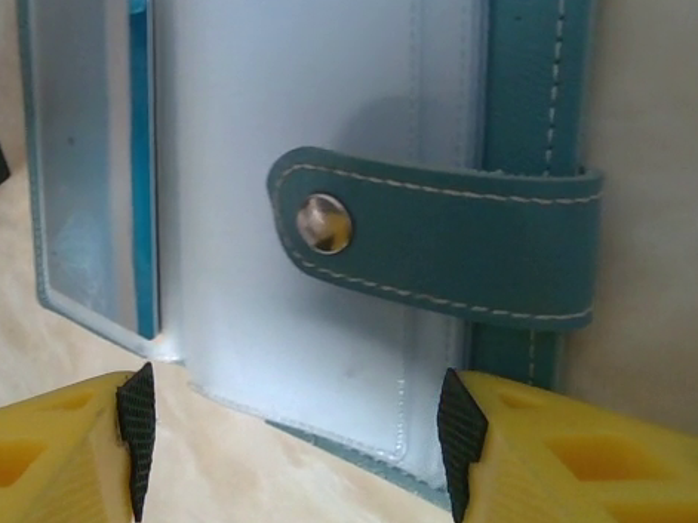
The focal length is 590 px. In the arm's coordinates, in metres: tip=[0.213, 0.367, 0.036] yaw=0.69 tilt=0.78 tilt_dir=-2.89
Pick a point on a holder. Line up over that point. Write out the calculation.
Holder: pixel (529, 11)
Spot straight below the gripper: (347, 369)
Offset right in the image: about 0.027 m
Offset up in the image: about 0.061 m
Image right, in the arm's axes = (cos(yaw), sin(yaw)) = (cos(0.69), sin(0.69)) = (0.771, 0.637)
Image up, in the arm's axes = (-sin(yaw), cos(yaw)) = (-0.637, 0.771)
Move = offset right * image right + offset up * image up = 0.027 * (0.771, 0.637) + 0.061 * (-0.637, 0.771) = (-0.018, 0.064) m
Goal = tip + move = (0.213, 0.367) + (-0.018, 0.064) = (0.195, 0.431) m
Length of the move = sqrt((-0.018)^2 + 0.064^2) = 0.066 m
Lined up before the move (within 0.02 m)? 0.066 >= 0.02, so no
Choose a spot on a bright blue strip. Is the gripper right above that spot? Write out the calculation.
Bright blue strip: pixel (140, 144)
Spot straight below the gripper: (347, 369)
Offset right in the image: about -0.058 m
Offset up in the image: about 0.037 m
Image right, in the arm's axes = (cos(yaw), sin(yaw)) = (cos(0.69), sin(0.69)) = (0.771, 0.637)
Image up, in the arm's axes = (-sin(yaw), cos(yaw)) = (-0.637, 0.771)
Move = offset right * image right + offset up * image up = -0.058 * (0.771, 0.637) + 0.037 * (-0.637, 0.771) = (-0.068, -0.008) m
Goal = tip + move = (0.213, 0.367) + (-0.068, -0.008) = (0.145, 0.359) m
Length of the move = sqrt((-0.068)^2 + (-0.008)^2) = 0.068 m
Lined up (within 0.02 m)? 0.068 >= 0.02, so no
